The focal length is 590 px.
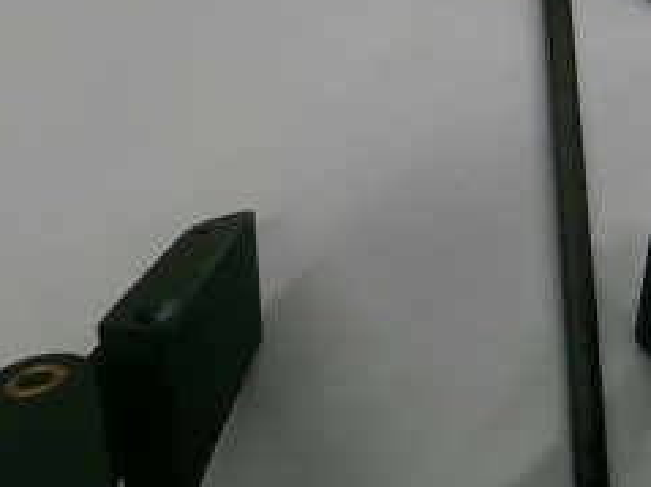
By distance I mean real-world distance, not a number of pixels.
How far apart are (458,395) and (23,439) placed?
2.60 inches

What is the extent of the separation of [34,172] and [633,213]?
121 millimetres

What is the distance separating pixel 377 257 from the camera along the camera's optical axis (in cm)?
11.2

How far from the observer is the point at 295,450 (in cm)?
10.1

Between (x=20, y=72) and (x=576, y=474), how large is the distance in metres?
0.141

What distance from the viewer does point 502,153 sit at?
11.6cm

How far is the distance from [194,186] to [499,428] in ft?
0.243

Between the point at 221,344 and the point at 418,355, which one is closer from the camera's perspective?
the point at 221,344

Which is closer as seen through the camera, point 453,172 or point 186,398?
point 186,398

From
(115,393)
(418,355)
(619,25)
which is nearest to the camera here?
(115,393)

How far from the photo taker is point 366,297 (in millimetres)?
109

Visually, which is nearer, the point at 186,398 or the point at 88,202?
the point at 186,398

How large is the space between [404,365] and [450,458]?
0.055ft

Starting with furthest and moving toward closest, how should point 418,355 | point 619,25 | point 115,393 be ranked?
point 619,25 > point 418,355 > point 115,393

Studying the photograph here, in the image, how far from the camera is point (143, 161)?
0.127 meters

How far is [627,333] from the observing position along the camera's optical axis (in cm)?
10.0

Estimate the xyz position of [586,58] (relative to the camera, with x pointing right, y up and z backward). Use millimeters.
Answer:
(58, 41, -122)

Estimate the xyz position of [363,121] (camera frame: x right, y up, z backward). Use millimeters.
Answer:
(8, 26, -124)

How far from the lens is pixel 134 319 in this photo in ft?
0.218

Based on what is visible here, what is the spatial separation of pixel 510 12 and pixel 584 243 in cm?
5.9

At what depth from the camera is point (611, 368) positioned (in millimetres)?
98

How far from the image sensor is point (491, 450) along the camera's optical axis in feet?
0.315

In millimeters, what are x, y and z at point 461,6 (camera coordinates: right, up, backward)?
(32, 55, -132)
